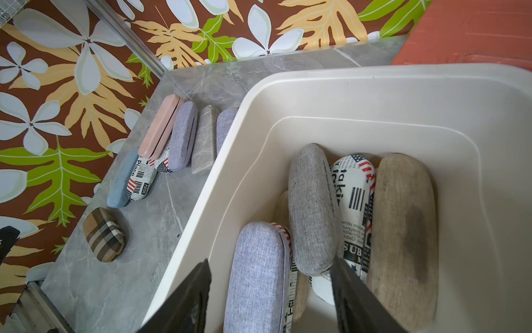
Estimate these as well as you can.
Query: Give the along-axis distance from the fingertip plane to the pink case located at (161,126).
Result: roughly 369 millimetres
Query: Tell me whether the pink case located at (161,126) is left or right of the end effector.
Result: left
